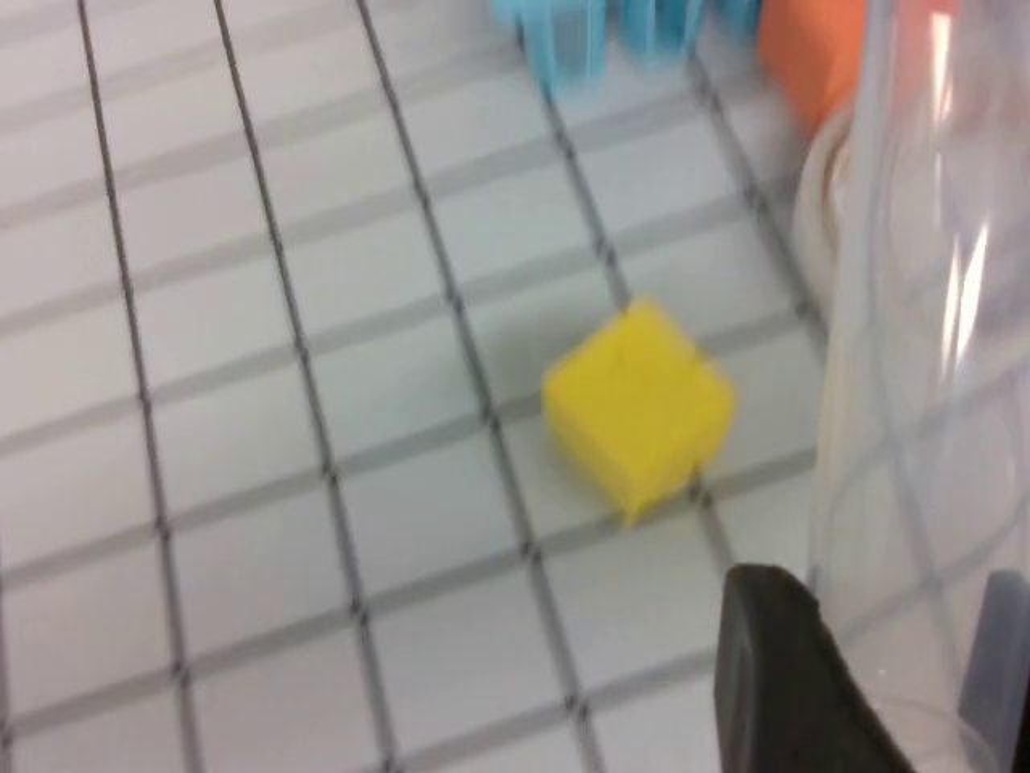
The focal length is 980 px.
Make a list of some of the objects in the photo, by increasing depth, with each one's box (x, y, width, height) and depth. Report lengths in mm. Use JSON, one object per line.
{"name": "yellow cube", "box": [542, 301, 192, 222], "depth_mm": 238}
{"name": "white round object", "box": [793, 108, 58, 211], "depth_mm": 279}
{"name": "orange block", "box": [758, 0, 108, 135], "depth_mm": 280}
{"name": "light blue plastic object", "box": [520, 0, 87, 92], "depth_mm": 302}

